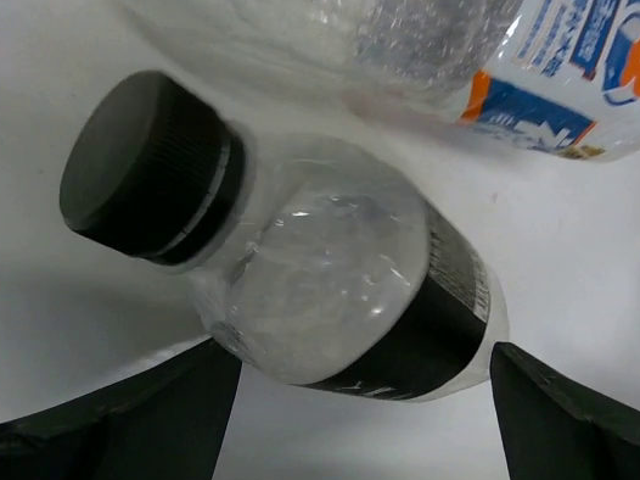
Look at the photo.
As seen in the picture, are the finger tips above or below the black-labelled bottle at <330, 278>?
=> In the picture, the finger tips are below the black-labelled bottle at <330, 278>.
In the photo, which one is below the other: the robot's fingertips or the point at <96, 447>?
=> The point at <96, 447> appears below the robot's fingertips in the photo.
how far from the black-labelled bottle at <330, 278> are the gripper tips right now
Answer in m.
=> Distance is 0.051 metres.
